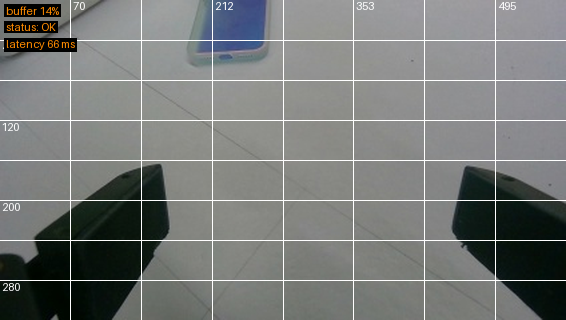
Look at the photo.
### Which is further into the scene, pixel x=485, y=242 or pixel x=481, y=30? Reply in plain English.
Pixel x=481, y=30, by depth.

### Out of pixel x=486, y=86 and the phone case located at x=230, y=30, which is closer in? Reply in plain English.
The closer one is pixel x=486, y=86.

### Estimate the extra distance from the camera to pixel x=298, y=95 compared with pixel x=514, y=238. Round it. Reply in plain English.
Around 16 cm deeper.

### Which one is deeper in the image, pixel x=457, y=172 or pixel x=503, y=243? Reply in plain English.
Pixel x=457, y=172 sits farther back.

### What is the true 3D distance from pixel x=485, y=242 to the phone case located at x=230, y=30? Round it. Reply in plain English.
That's roughly 27 cm.

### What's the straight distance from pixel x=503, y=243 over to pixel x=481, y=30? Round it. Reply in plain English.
It's about 24 cm.

